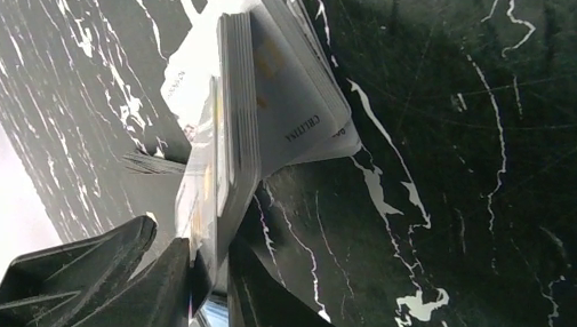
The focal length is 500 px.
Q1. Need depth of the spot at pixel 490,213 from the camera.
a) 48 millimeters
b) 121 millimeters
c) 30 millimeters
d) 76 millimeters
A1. b

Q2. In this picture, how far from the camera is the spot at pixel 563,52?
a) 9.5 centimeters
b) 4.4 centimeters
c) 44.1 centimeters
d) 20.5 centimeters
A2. a

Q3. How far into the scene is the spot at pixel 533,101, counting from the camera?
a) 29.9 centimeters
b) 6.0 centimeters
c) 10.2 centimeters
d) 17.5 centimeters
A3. c

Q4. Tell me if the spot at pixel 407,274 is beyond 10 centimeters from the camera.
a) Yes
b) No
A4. a

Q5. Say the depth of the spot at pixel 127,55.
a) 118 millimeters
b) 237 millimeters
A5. b

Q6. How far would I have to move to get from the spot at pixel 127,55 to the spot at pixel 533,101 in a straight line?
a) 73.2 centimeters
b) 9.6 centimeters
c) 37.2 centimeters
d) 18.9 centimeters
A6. d

